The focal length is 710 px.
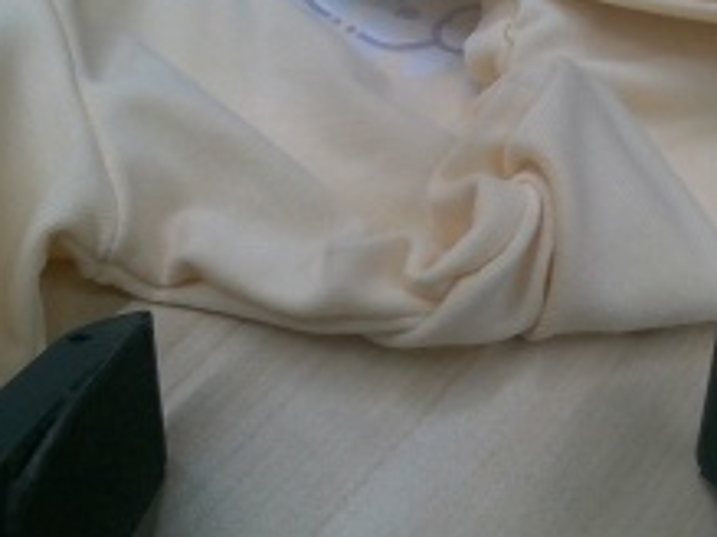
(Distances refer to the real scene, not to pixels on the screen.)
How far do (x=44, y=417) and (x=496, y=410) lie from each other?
65 millimetres

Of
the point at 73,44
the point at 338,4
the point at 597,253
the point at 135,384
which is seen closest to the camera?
the point at 135,384

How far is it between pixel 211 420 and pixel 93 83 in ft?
0.207

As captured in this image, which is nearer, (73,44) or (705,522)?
(705,522)

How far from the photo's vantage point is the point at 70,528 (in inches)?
2.65

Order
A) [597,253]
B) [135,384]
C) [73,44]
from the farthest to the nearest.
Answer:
[73,44] > [597,253] > [135,384]

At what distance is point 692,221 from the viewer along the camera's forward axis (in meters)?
0.112

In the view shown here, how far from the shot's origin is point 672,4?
118mm

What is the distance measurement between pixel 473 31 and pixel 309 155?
0.053 meters

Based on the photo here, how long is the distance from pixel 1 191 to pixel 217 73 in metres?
0.057

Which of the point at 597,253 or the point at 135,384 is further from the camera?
the point at 597,253

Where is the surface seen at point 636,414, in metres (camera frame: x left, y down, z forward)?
(-0.042, 0.022, 0.106)

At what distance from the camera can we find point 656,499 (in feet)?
0.319

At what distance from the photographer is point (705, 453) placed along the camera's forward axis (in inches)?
3.90

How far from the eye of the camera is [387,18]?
0.164 metres

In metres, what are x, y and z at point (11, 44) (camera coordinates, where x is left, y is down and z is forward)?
(0.060, -0.039, 0.124)

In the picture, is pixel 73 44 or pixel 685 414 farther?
pixel 73 44

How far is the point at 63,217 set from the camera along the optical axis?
107 millimetres

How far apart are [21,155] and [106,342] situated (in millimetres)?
48

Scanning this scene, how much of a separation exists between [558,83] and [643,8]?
0.025 meters

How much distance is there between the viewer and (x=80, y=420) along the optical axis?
7.0 centimetres

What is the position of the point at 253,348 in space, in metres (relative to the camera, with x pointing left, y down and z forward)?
(0.017, 0.013, 0.113)

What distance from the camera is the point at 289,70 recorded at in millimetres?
145
